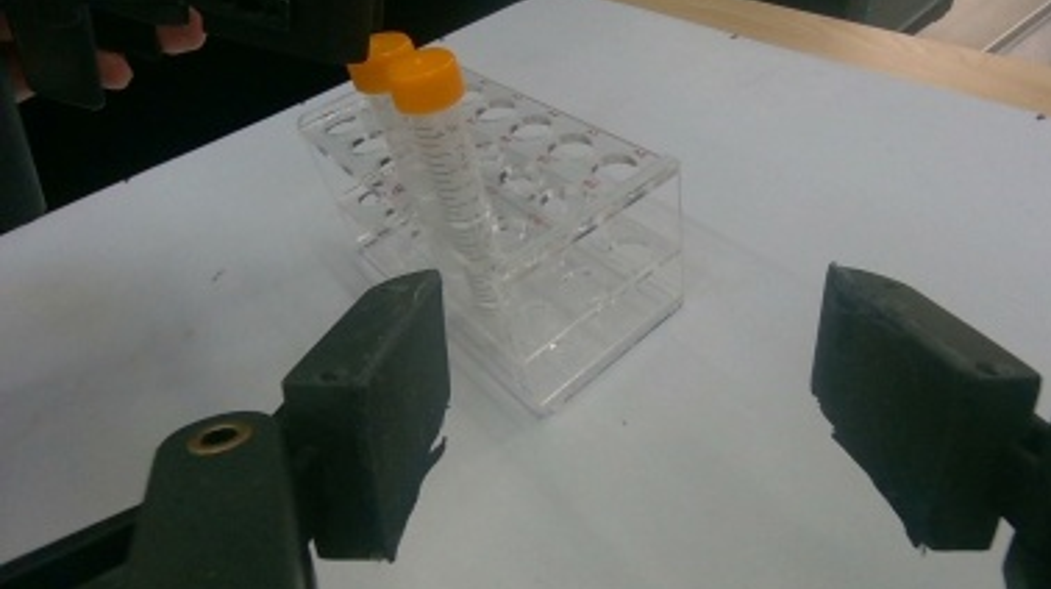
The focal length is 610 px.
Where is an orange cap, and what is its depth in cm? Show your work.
Position in the image: (426, 87)
Edges: (392, 97), (458, 68)
Span in the image = √((458 - 392)² + (97 - 68)²) = 72 px
Physical span ≈ 2.0 cm
Distance = focal length × physical span / span in the image = 610 × 2.0 / 72 = 16.9 cm
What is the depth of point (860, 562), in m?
0.179
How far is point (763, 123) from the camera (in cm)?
34.6
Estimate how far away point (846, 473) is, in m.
0.199
